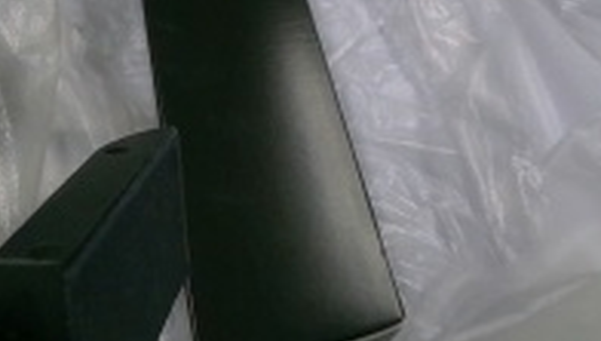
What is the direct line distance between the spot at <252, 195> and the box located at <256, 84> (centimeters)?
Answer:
3.3 cm
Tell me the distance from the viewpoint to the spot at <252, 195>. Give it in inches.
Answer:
6.6 in
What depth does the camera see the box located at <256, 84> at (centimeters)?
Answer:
18.2 cm
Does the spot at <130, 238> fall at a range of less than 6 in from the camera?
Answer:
yep
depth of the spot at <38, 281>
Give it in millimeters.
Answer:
67 mm
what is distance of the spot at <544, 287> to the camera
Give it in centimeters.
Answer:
21.3 cm
